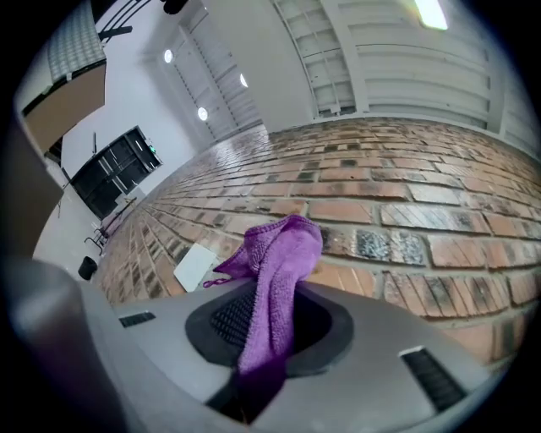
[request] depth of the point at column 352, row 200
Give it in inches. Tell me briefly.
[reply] The point at column 352, row 200 sits 8.2in from the camera.
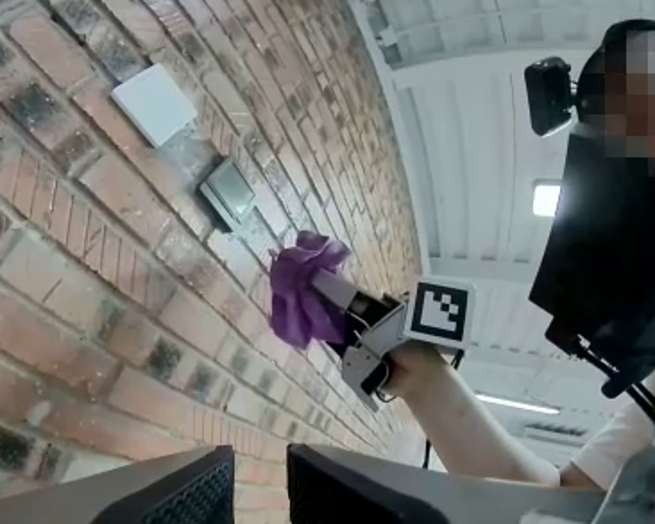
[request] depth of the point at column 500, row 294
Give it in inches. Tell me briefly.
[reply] The point at column 500, row 294 sits 89.1in from the camera.
